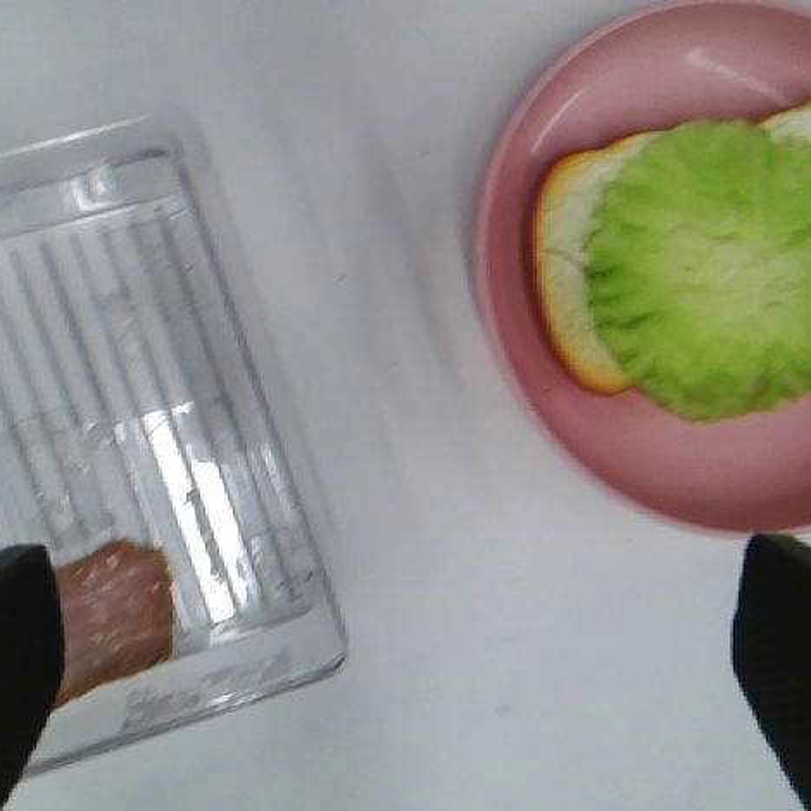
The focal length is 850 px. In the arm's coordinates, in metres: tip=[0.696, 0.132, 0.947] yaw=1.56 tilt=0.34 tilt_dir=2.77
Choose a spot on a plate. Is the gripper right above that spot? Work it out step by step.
Plate: at (791, 466)
Spot straight below the gripper: (319, 430)
Offset right in the picture ≈ 0.191 m
Offset up in the picture ≈ -0.012 m
Picture right, in the arm's axes = (cos(yaw), sin(yaw)) = (cos(1.56), sin(1.56)) = (0.011, 1.000)
Picture up, in the arm's axes = (-sin(yaw), cos(yaw)) = (-1.000, 0.011)
Move = offset right × picture right + offset up × picture up = 0.191 × (0.011, 1.000) + (-0.012) × (-1.000, 0.011) = (0.014, 0.191) m
Goal = tip + move = (0.696, 0.132) + (0.014, 0.191) = (0.710, 0.323) m
Distance to move = √(0.014² + 0.191²) = 0.192 m
Lined up (within 0.02 m)? 0.192 ≥ 0.02, so no
